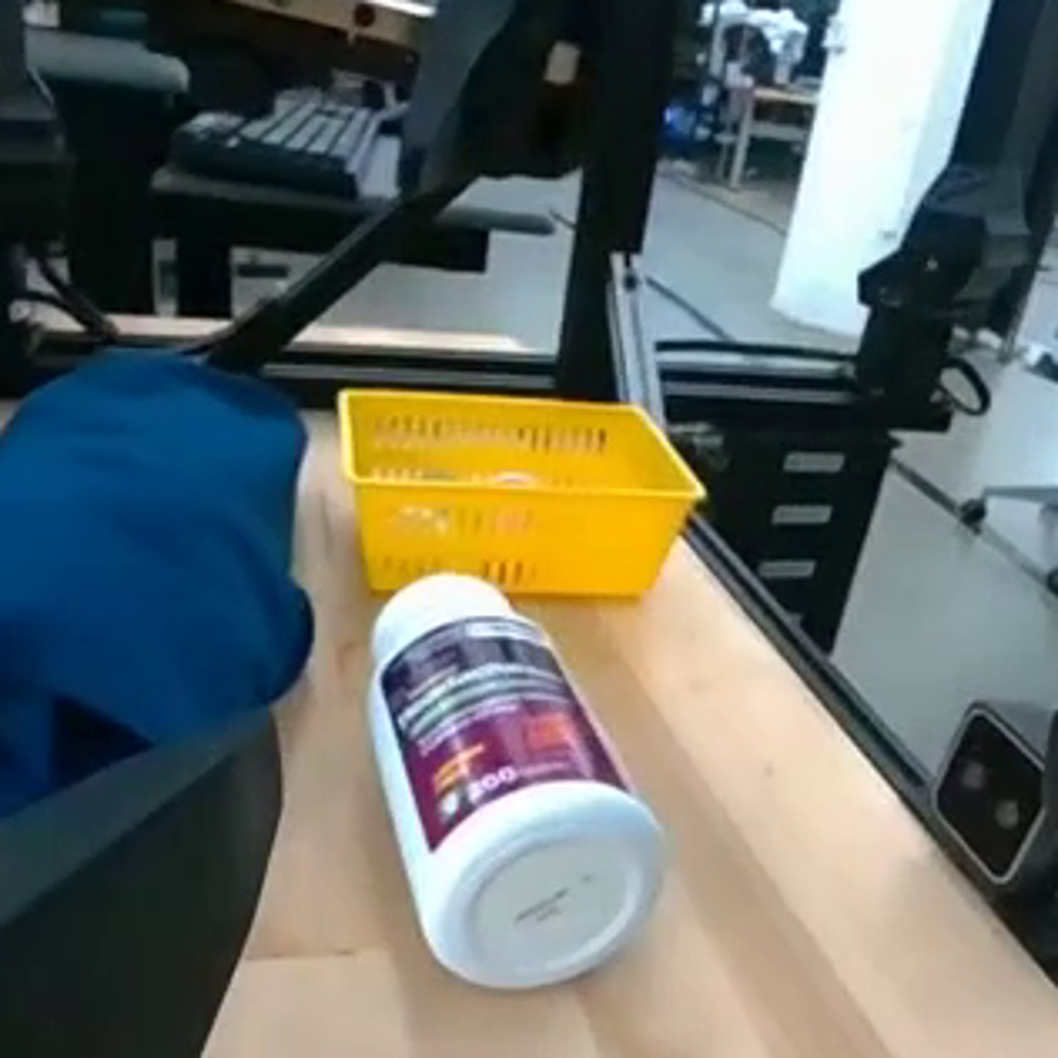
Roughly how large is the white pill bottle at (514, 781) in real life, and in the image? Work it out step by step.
Physical span ~ 13.0 cm
Edges: (459, 576), (569, 980)
Apparent span = sqrt((569 - 459)**2 + (980 - 576)**2) = 419 px
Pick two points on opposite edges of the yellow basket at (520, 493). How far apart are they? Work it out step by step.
Physical span ~ 14.2 cm
Edges: (352, 488), (693, 503)
Apparent span = sqrt((693 - 352)**2 + (503 - 488)**2) = 341 px
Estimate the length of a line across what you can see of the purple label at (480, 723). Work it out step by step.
Physical span ~ 5.0 cm
Edges: (404, 749), (575, 692)
Apparent span = sqrt((575 - 404)**2 + (749 - 692)**2) = 180 px
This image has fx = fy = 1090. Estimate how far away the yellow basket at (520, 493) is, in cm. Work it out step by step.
Distance = focal length * physical span / apparent span = 1090 * 14.2 / 341 = 45.4 cm
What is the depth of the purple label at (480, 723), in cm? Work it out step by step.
Distance = focal length * physical span / apparent span = 1090 * 5.0 / 180 = 30.3 cm
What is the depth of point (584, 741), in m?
0.287
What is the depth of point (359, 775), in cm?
35.6
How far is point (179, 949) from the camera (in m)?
0.085
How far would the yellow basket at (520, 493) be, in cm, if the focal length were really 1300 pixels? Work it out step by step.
Distance = focal length * physical span / apparent span = 1300 * 14.2 / 341 = 54.1 cm
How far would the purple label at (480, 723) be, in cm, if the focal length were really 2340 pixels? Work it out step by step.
Distance = focal length * physical span / apparent span = 2340 * 5.0 / 180 = 65.0 cm
